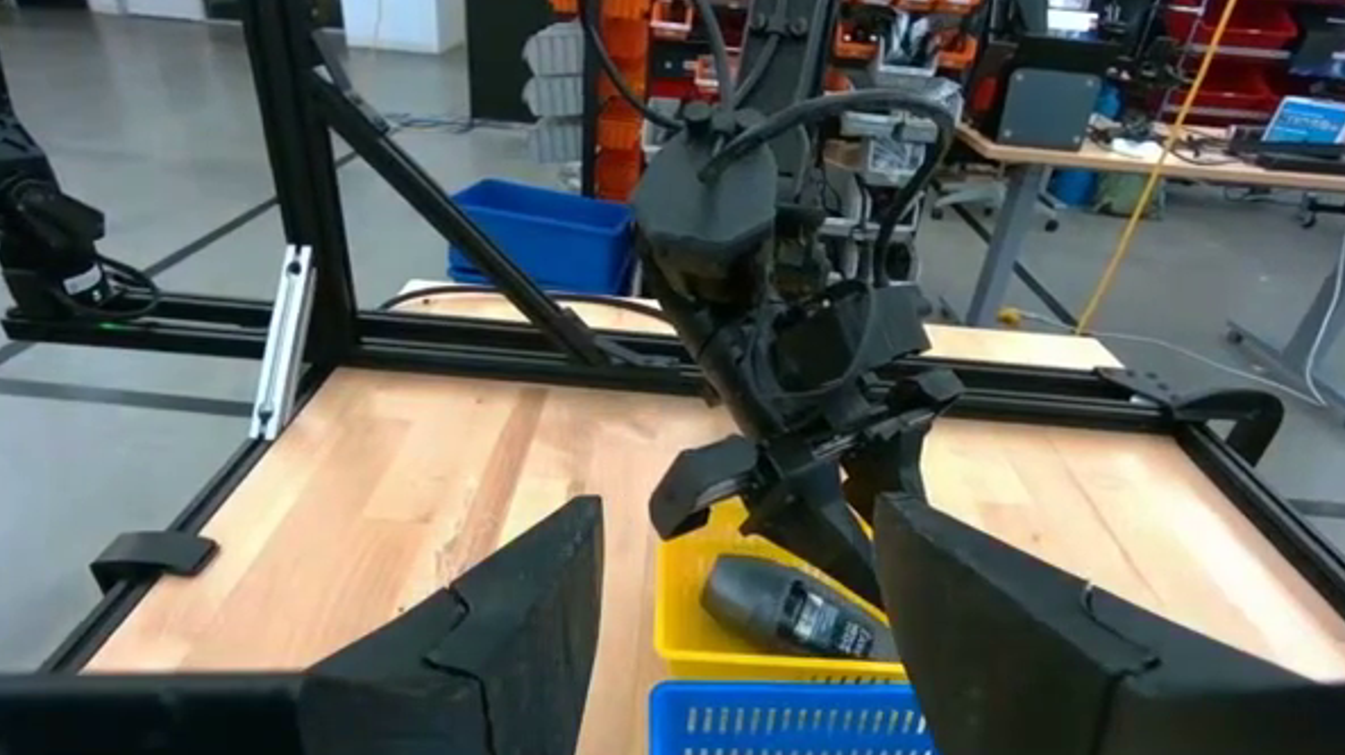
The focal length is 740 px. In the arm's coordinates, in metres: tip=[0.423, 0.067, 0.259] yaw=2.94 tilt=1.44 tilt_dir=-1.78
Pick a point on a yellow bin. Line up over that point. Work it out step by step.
Yellow bin: pixel (686, 631)
Going straight down, the gripper lands: below the image
Error right in the image ≈ 0.012 m
Error up in the image ≈ 0.195 m
Image right, in the arm's axes = (cos(yaw), sin(yaw)) = (cos(2.94), sin(2.94)) = (-0.980, 0.200)
Image up, in the arm's axes = (-sin(yaw), cos(yaw)) = (-0.200, -0.980)
Move = error right × image right + error up × image up = 0.012 × (-0.980, 0.200) + 0.195 × (-0.200, -0.980) = (-0.051, -0.189) m
New position = tip + move = (0.423, 0.067) + (-0.051, -0.189) = (0.372, -0.122) m
Distance to move = √((-0.051)² + (-0.189)²) = 0.196 m
Already lined up (within 0.02 m)? 0.196 ≥ 0.02, so no
